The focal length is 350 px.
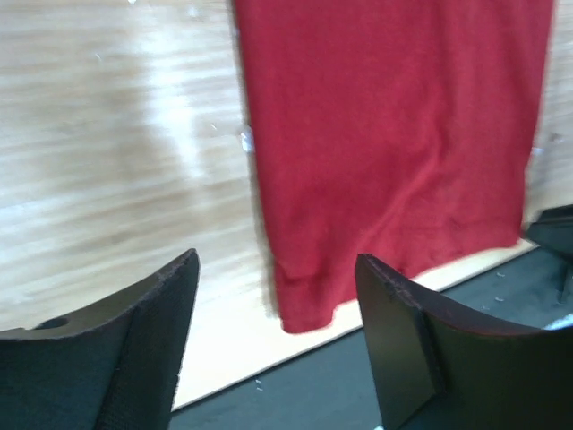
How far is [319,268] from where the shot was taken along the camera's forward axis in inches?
8.41

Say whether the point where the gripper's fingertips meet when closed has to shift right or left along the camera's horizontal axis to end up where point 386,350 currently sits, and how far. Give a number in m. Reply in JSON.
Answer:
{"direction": "right", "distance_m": 0.033}

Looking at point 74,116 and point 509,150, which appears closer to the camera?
point 74,116

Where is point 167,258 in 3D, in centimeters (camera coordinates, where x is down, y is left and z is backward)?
(2.1, 6.0, -17.6)

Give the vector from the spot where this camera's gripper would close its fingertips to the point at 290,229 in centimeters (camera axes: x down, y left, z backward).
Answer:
(-1.1, -0.5, -5.0)

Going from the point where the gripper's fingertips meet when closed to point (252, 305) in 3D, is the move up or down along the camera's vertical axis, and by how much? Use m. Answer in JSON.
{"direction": "down", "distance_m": 0.034}

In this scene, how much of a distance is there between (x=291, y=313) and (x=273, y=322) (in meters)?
0.01

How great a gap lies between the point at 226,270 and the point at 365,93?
4.91 inches

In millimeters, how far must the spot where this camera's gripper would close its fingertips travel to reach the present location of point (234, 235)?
47

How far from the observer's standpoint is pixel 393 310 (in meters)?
0.10

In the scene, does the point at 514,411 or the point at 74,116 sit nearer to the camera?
the point at 514,411

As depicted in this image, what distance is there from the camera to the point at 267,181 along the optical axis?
0.18 meters

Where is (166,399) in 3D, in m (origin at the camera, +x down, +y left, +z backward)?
(0.055, 0.036, -0.105)

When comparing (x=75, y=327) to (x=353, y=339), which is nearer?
(x=75, y=327)

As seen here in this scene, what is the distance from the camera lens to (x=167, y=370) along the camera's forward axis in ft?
0.34

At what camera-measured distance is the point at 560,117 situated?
0.28 m

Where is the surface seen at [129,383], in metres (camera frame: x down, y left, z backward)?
(0.038, 0.036, -0.079)

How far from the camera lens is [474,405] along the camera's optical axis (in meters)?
0.06

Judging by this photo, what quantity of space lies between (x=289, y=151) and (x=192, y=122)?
0.171 feet

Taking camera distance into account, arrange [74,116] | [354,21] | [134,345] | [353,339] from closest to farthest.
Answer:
1. [134,345]
2. [74,116]
3. [354,21]
4. [353,339]

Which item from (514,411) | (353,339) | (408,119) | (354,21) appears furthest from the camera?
(353,339)

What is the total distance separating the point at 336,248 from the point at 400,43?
12.3cm

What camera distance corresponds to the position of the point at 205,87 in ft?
0.53

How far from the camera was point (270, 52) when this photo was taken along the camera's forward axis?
16.6 centimetres

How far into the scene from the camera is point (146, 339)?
0.09 meters

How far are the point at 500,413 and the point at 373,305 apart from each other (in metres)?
0.06

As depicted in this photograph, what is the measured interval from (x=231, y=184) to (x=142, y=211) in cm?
4.4
